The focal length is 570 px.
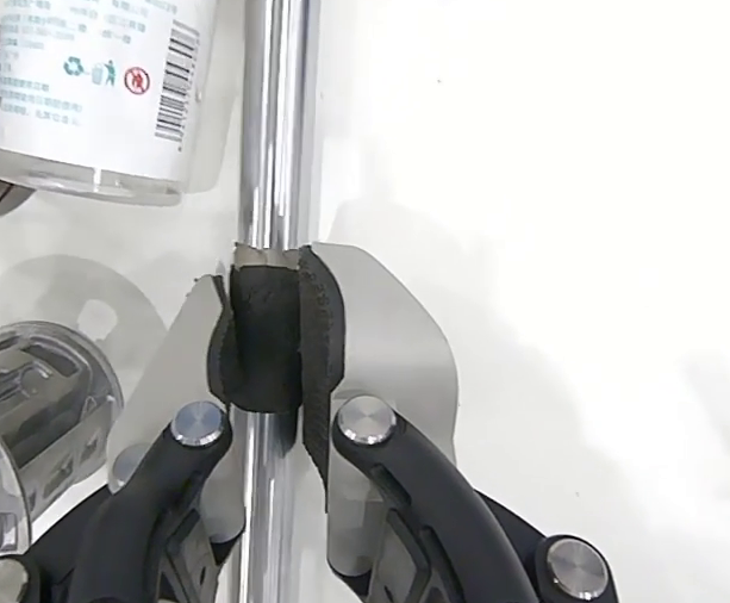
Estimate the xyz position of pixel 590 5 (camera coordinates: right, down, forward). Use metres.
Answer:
(0.055, -0.073, 0.139)

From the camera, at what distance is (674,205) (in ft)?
0.482

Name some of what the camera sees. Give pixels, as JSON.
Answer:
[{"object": "shiny steel rod", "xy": [281, 13]}]

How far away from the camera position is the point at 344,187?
148 mm

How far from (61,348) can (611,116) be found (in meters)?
0.152

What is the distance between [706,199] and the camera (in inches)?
5.77

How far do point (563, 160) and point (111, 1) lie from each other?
0.109m

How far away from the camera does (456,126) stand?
145mm

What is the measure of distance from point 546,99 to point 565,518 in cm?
11.1

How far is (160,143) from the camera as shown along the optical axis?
112 millimetres

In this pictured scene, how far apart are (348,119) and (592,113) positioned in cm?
6.2

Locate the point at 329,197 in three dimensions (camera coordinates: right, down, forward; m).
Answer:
(-0.012, -0.026, 0.148)

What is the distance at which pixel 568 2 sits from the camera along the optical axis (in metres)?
0.139

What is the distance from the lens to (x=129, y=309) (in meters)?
0.150

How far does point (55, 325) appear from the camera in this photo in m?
0.149
